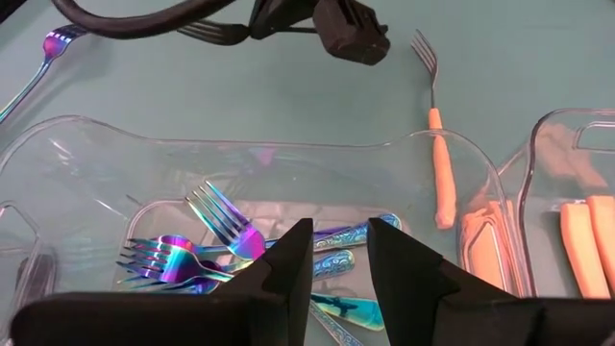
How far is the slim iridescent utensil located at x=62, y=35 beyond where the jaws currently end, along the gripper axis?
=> 235 mm from the fingertips.
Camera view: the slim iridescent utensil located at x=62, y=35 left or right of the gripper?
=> left
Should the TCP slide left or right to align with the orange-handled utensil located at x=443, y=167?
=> The answer is right.
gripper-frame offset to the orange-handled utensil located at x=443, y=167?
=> Measured from the fingertips in the tool frame, the orange-handled utensil located at x=443, y=167 lies 105 mm to the right, 30 mm down and 160 mm forward.
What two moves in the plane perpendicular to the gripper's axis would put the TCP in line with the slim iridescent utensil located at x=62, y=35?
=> The gripper should go 255 mm to the left and 83 mm up.
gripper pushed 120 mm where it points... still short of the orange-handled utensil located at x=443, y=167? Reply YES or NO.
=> YES
